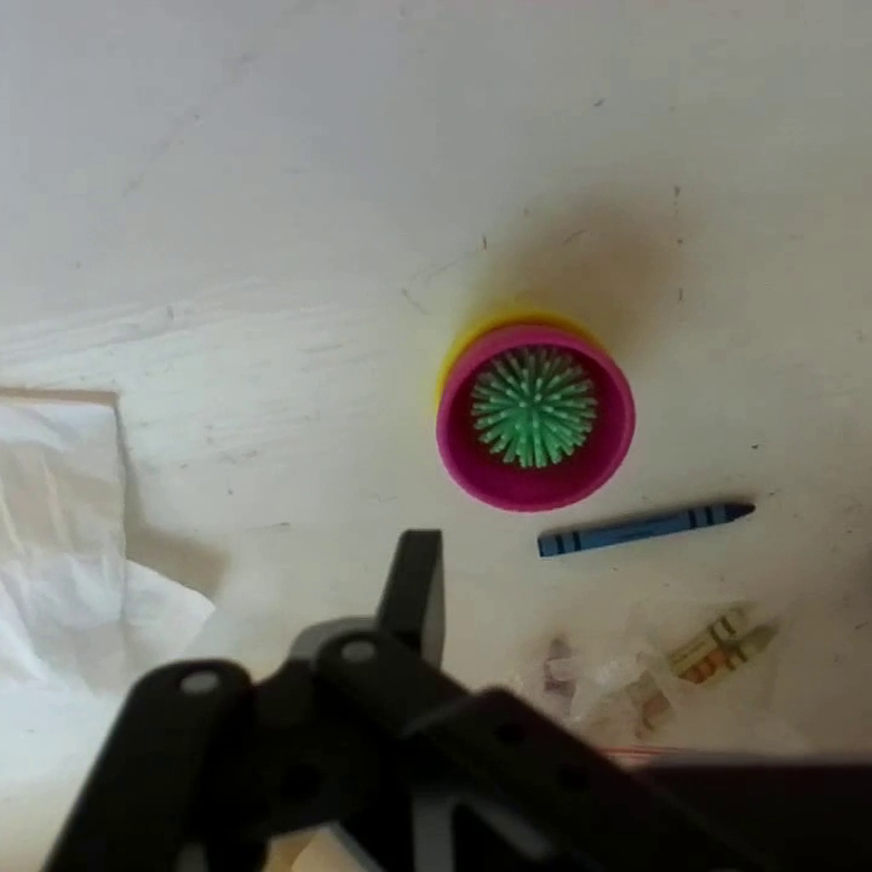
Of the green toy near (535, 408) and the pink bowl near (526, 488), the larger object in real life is the pink bowl.
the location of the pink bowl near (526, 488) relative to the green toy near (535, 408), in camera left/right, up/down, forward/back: 3 mm left, 25 mm down and 9 mm forward
